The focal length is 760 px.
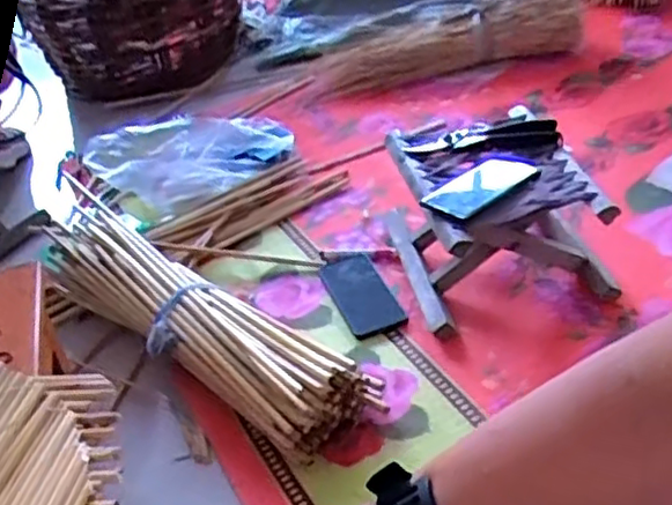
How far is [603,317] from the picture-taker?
964 mm

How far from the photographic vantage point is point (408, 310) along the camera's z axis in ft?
3.312

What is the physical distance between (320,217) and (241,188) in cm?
14.0

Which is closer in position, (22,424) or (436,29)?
(22,424)

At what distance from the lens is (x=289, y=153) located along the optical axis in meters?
1.274

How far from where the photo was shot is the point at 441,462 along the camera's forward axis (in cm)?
37.7

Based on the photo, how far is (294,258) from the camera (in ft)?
3.713

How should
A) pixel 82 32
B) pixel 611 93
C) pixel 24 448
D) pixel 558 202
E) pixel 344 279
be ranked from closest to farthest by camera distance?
pixel 24 448
pixel 558 202
pixel 344 279
pixel 611 93
pixel 82 32

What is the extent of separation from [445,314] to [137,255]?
426mm

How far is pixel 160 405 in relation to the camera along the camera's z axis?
919 mm

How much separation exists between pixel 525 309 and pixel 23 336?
620mm

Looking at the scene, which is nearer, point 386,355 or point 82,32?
point 386,355

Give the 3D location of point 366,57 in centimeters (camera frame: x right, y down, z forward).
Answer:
(5.7, -36.8, 142.4)

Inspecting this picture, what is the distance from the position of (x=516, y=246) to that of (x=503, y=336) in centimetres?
11.8

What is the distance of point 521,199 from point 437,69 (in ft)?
1.930

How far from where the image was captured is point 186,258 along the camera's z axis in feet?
3.683

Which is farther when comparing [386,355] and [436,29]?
[436,29]

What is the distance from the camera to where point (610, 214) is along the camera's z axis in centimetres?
88.6

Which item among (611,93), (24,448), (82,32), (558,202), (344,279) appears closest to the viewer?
(24,448)

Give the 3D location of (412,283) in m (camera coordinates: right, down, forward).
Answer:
(0.104, 0.043, 1.033)

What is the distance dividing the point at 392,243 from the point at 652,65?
26.99 inches

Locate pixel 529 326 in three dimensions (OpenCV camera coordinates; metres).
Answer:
(0.257, 0.098, 1.006)

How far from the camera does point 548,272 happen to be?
102.3 centimetres
